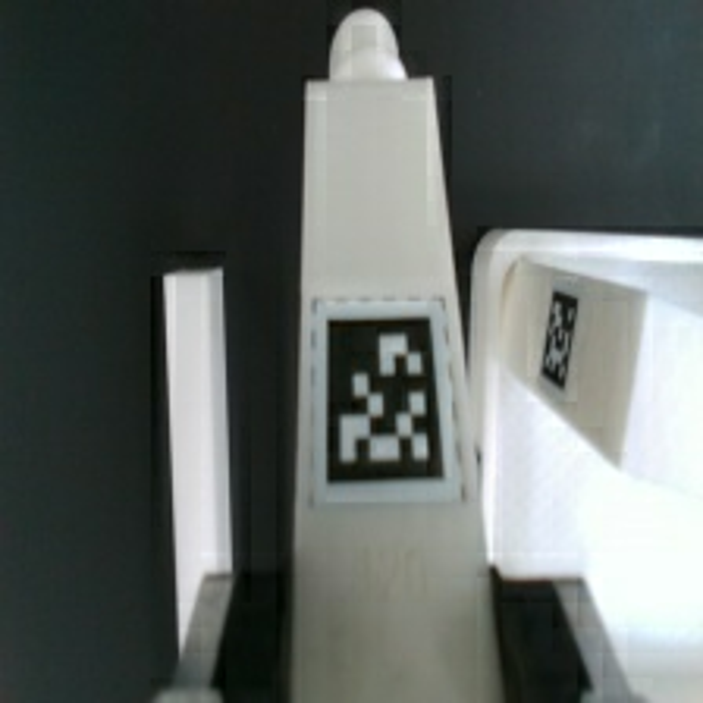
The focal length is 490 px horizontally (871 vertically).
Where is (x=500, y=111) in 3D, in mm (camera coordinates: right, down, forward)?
(77, -70, 265)

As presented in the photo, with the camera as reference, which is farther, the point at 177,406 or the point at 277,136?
the point at 277,136

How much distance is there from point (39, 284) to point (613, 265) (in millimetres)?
298

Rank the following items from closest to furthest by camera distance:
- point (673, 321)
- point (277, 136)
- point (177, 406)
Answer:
1. point (673, 321)
2. point (177, 406)
3. point (277, 136)

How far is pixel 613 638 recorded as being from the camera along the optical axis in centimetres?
28.8

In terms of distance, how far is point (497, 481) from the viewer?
277mm

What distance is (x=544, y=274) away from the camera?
21.6 centimetres

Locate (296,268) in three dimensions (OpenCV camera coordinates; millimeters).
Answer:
(-32, -23, 265)

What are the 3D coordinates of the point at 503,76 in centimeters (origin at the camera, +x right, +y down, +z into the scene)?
(7.8, -8.0, 26.3)

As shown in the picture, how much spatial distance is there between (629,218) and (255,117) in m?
0.204

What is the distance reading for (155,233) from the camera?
0.853 ft

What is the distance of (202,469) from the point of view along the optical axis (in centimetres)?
24.2

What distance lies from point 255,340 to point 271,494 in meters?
0.049

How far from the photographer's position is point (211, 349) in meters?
0.242

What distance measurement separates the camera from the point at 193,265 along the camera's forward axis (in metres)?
0.256

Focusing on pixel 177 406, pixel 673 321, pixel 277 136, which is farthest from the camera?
pixel 277 136

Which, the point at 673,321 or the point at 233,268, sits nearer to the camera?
the point at 673,321

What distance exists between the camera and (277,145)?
26.0 centimetres

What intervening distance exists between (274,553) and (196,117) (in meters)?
0.138

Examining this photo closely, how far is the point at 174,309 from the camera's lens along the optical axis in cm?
23.4

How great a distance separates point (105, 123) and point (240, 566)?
149mm

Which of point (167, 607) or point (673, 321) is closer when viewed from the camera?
point (673, 321)
